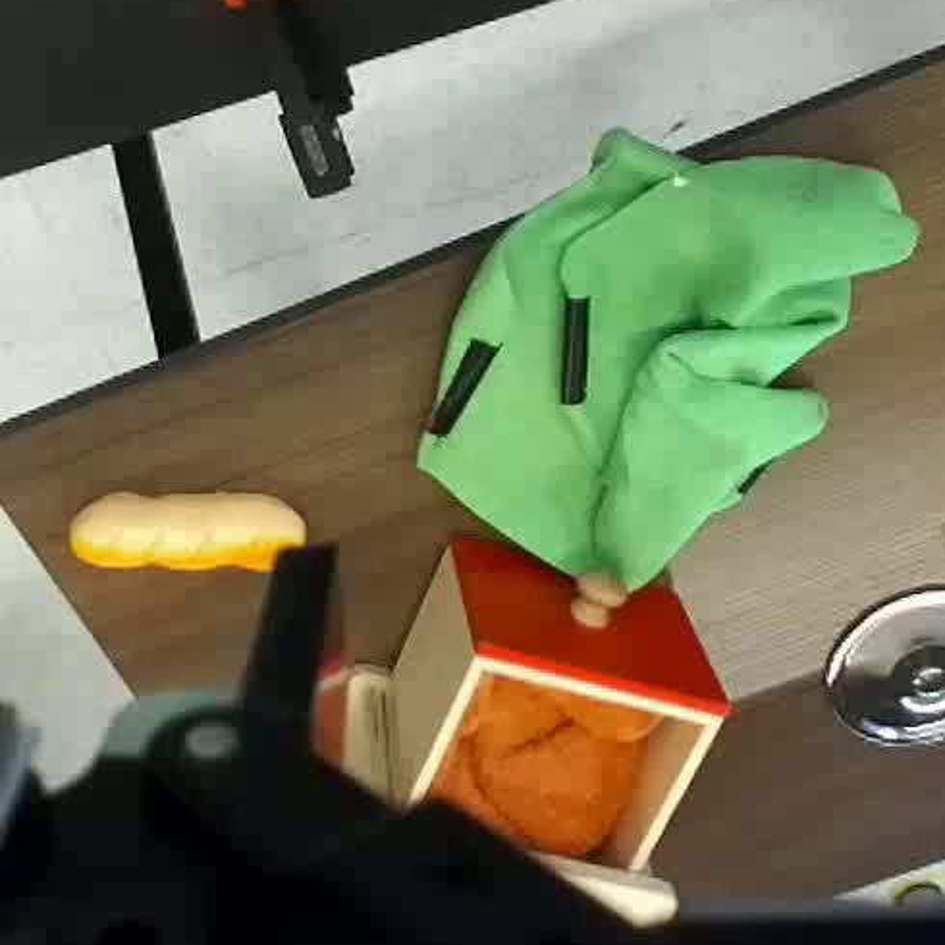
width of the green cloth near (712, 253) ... 15.7 cm.
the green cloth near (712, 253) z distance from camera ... 55.0 cm.
